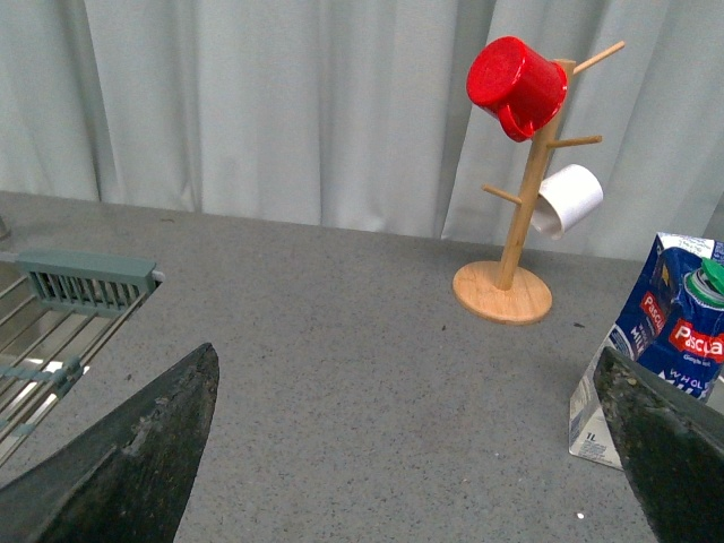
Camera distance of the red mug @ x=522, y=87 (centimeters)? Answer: 40.4 centimeters
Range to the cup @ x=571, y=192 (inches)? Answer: 20.3 inches
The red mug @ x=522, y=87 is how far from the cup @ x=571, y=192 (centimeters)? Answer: 16.5 centimeters
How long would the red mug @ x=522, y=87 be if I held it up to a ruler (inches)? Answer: 3.7 inches
